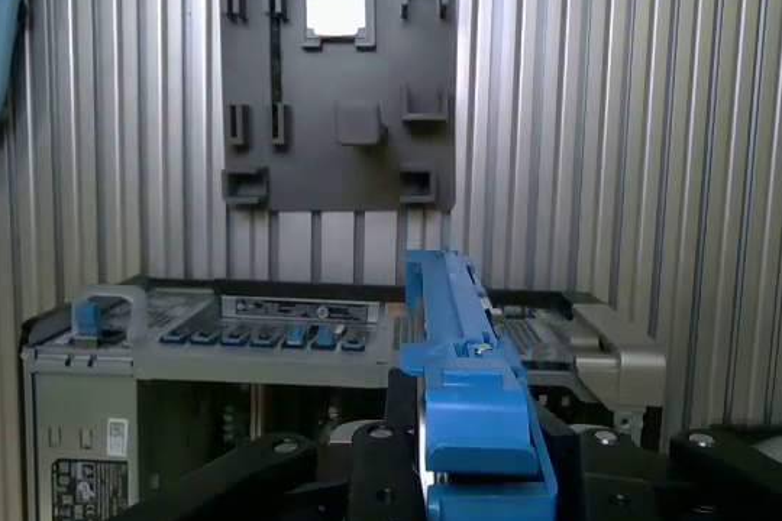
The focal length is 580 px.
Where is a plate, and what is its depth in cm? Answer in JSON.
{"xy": [341, 178], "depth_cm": 51.3}
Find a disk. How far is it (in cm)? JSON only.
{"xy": [455, 348], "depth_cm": 14.0}
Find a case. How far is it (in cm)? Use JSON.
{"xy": [94, 449], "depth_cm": 37.3}
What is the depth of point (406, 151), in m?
0.511
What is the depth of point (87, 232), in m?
0.519
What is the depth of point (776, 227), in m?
0.530
